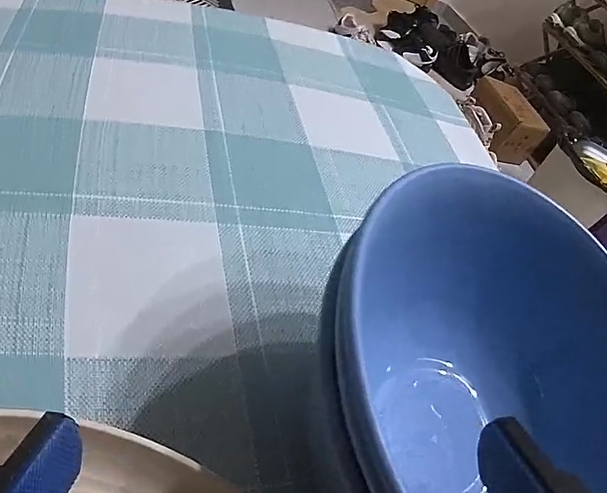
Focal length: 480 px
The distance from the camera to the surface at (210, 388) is 226 mm.
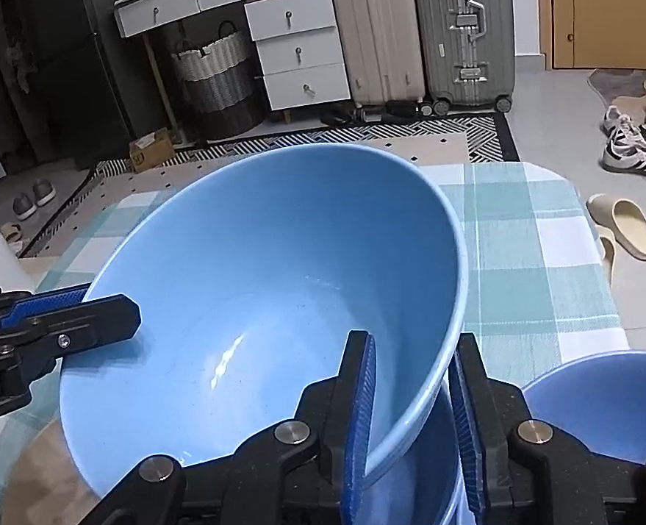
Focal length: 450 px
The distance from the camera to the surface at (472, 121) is 1749 mm.
